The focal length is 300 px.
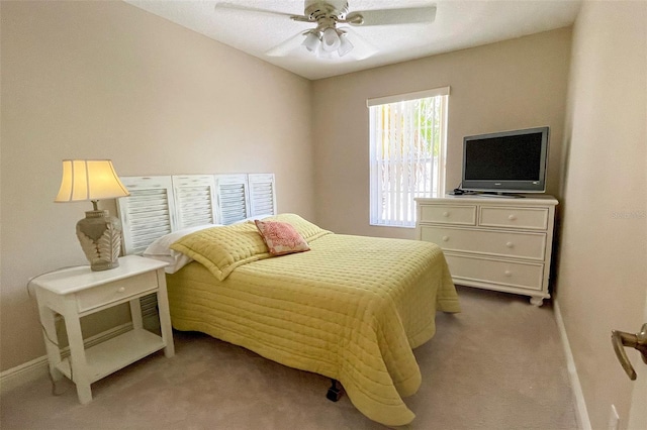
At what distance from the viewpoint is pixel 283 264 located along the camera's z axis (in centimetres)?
193

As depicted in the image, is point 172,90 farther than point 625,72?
Yes

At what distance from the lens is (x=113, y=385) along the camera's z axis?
1.73 m

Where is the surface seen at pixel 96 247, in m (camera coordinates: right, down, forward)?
(-1.34, 0.19, 1.75)

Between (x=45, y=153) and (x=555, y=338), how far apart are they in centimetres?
355

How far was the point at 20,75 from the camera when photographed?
67.1 inches

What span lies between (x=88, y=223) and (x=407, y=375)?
1938 millimetres

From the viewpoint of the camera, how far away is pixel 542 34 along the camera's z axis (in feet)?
8.96

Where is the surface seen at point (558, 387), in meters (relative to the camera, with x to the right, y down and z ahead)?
(1.28, 0.94, 1.62)

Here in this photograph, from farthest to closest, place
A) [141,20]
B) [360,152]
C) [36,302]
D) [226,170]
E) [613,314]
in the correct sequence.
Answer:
[360,152]
[226,170]
[141,20]
[36,302]
[613,314]

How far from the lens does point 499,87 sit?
2980mm

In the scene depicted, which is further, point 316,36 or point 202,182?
point 202,182

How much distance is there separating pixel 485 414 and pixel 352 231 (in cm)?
273

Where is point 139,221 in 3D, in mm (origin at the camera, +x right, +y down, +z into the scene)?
(-1401, 50, 2254)

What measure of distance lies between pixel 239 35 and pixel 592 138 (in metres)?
2.72

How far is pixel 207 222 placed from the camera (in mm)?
2732

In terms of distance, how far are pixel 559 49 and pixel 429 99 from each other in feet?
3.83

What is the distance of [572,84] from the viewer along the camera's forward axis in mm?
2410

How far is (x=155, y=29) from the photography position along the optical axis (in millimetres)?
2311

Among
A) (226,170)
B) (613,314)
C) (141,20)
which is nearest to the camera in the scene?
(613,314)

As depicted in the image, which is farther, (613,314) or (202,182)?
(202,182)

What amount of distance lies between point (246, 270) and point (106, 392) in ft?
3.28

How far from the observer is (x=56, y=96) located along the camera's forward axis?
1.84 meters
